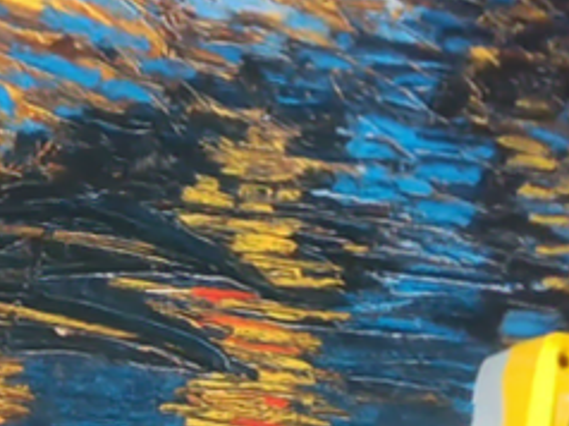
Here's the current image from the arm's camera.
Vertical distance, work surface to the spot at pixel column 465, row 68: 0.0 cm.
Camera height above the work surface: 41.0 cm.
